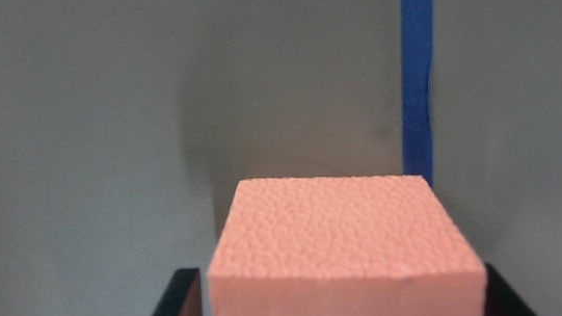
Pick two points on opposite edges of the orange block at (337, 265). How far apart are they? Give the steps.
Real span ≈ 5.9 cm
Edges: (210, 265), (483, 265)
Span in the image = 483 - 210 = 273 px
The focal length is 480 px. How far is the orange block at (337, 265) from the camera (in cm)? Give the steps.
Distance = focal length · real span / span in the image = 480 · 5.9 / 273 = 10.4 cm
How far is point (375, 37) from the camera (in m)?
0.152
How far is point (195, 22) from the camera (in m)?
0.151
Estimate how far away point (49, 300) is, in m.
0.169
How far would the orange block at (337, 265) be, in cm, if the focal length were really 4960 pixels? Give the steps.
Distance = focal length · real span / span in the image = 4960 · 5.9 / 273 = 107.2 cm
